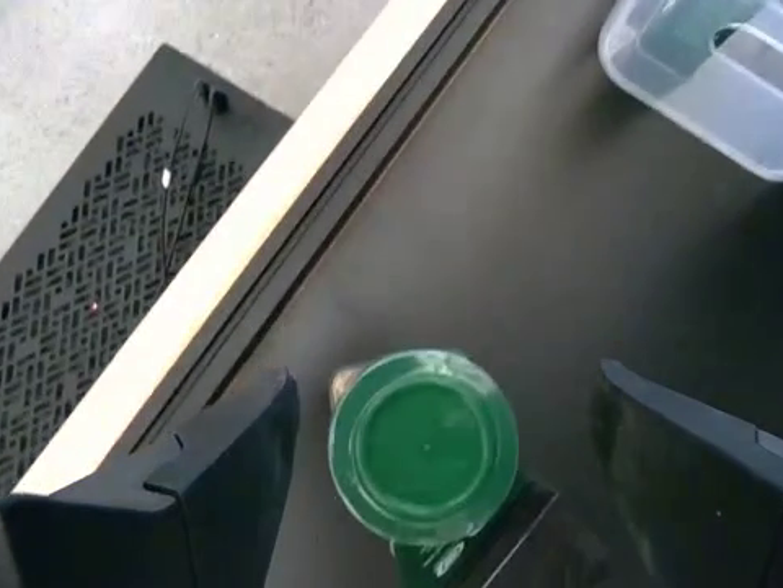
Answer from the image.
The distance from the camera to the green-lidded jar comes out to 123 mm.
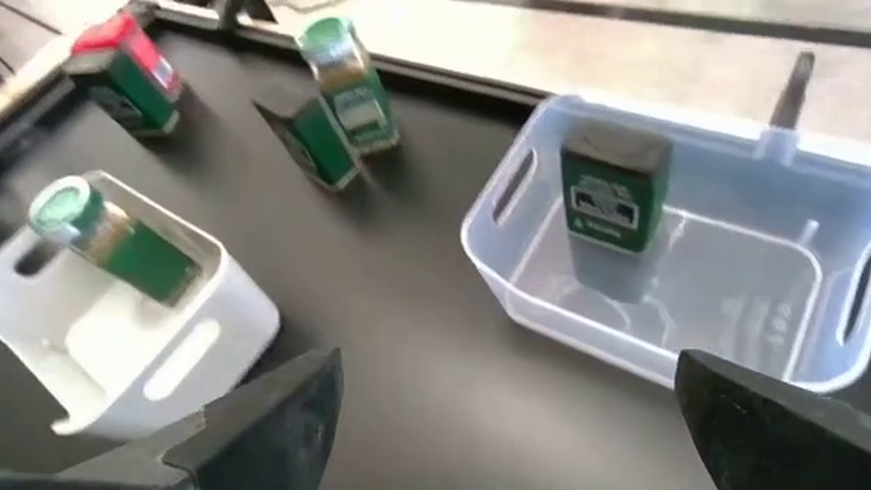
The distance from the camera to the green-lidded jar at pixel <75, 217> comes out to 322 mm.
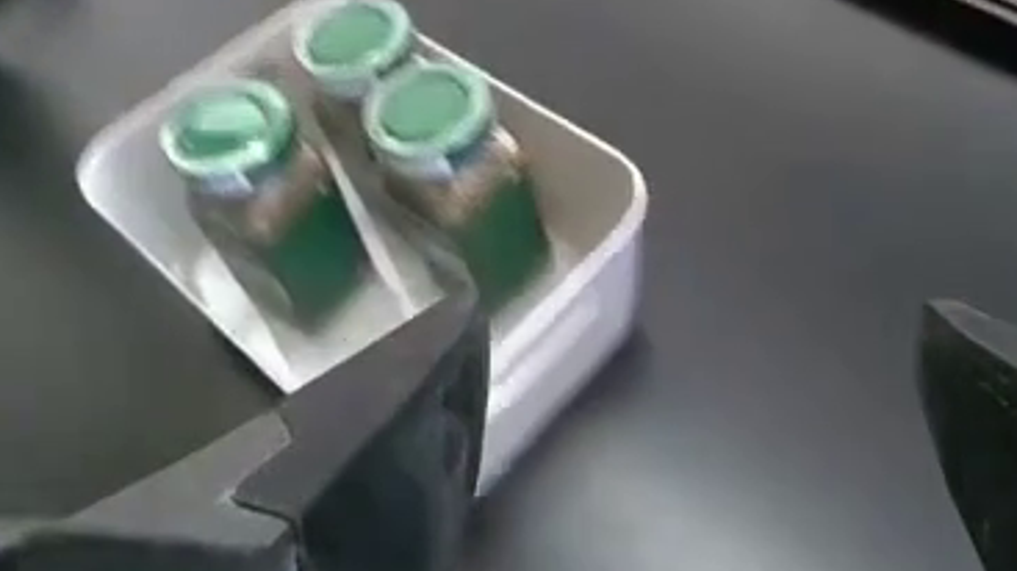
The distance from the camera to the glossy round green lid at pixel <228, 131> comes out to 317 mm.
